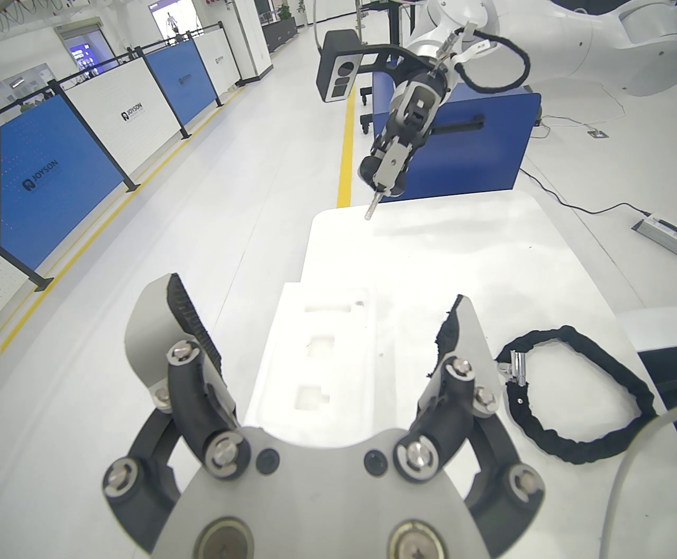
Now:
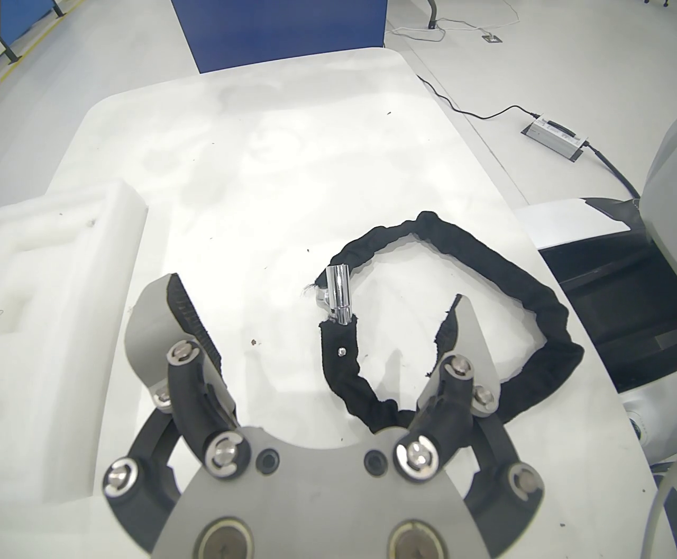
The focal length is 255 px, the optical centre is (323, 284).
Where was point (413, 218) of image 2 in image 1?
[557, 328]
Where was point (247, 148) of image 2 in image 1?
[432, 263]
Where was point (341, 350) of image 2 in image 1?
[519, 400]
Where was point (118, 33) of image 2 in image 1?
[268, 127]
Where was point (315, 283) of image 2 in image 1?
[496, 359]
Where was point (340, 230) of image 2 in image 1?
[505, 327]
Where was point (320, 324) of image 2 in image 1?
[506, 383]
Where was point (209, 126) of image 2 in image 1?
[403, 244]
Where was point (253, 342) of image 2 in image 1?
hidden
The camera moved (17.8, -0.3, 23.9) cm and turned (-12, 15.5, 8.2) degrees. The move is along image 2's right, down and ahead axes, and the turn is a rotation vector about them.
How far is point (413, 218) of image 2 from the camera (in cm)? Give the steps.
Same point in image 1: (557, 328)
Lens distortion: too large to triangulate
Depth ≈ 27.6 cm
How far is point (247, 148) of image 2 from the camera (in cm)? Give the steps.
Same point in image 1: (432, 263)
Lens distortion: small
Corrected for the turn = (432, 263) rotated by (12, -15.5, -8.2) degrees = (353, 201)
Parallax in x = 353 − 247 = 106 px
Pixels from centre = 353 − 323 = 30 px
Depth = (focal length × move right − pixels from centre × move ahead) / parallax = (255 × 17.8 − 30 × 23.9) / 106 = (4539 − 717) / 106 = 3822 / 106 = 36.1 cm
